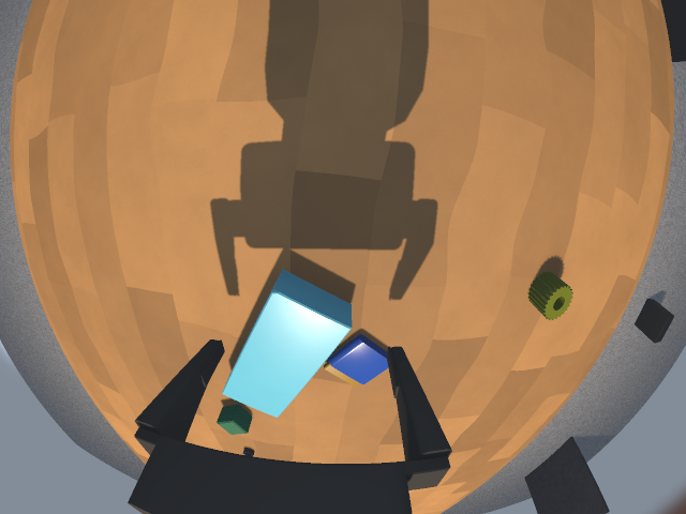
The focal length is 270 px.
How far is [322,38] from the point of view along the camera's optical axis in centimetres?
11.1

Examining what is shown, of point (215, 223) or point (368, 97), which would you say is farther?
point (215, 223)

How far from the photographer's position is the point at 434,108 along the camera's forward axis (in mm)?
125

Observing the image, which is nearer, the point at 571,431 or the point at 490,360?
the point at 490,360

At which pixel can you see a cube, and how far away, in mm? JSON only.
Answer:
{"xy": [235, 420], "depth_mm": 204}

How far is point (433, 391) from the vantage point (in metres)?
0.210

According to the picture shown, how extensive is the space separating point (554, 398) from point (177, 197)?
43.3cm

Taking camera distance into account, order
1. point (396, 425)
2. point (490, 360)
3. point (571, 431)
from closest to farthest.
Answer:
point (490, 360)
point (396, 425)
point (571, 431)

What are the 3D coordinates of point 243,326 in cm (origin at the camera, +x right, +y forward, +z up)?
(-7.1, 18.2, -5.0)

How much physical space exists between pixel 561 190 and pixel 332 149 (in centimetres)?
15.4

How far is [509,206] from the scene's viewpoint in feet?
0.477

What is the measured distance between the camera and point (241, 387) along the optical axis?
0.173 metres

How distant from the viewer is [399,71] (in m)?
0.118

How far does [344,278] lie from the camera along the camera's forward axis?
166 mm

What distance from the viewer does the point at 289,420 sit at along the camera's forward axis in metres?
0.229

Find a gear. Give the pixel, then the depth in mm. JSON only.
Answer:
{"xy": [548, 293], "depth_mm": 147}

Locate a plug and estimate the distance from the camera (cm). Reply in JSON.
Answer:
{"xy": [358, 361], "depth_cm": 18.2}

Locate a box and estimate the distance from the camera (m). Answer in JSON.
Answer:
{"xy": [287, 344], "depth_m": 0.154}

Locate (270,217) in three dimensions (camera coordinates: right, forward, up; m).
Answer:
(-0.041, 0.151, 0.022)

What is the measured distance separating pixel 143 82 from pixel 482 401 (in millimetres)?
383

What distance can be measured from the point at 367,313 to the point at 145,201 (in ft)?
0.551
